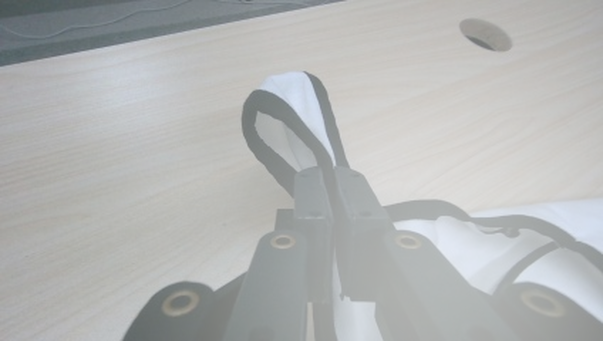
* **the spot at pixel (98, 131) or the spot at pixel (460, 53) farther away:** the spot at pixel (460, 53)
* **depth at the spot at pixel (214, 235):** 6in
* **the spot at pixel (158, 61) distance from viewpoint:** 8in
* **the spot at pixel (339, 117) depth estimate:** 8in
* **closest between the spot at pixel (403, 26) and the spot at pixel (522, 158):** the spot at pixel (522, 158)
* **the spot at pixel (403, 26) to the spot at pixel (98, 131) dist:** 10in
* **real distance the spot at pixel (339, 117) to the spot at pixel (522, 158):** 5in
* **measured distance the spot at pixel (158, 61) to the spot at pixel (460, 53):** 9in
